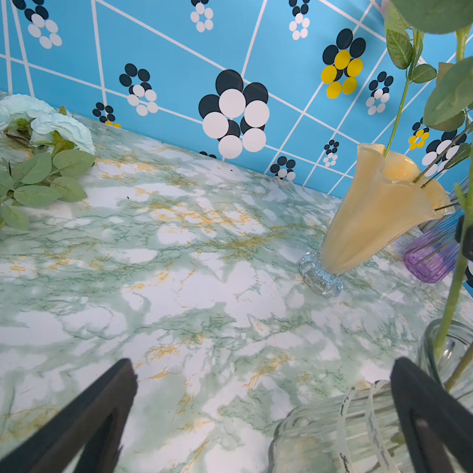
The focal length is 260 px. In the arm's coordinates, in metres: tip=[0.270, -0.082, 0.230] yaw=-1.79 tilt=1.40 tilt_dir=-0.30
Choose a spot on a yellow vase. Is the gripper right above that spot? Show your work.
Yellow vase: pixel (370, 221)
Spot straight below the gripper: below the image
Gap right in the image ≈ 0.193 m
Gap up in the image ≈ 0.246 m
Image right, in the arm's axes = (cos(yaw), sin(yaw)) = (cos(-1.79), sin(-1.79)) = (-0.217, -0.976)
Image up, in the arm's axes = (-sin(yaw), cos(yaw)) = (0.976, -0.217)
Move = gap right * image right + gap up * image up = 0.193 * (-0.217, -0.976) + 0.246 * (0.976, -0.217) = (0.198, -0.242) m
Target = tip + move = (0.270, -0.082) + (0.198, -0.242) = (0.468, -0.324) m
Distance to move = sqrt(0.198^2 + (-0.242)^2) = 0.313 m
Lined up (within 0.02 m)? 0.313 >= 0.02, so no
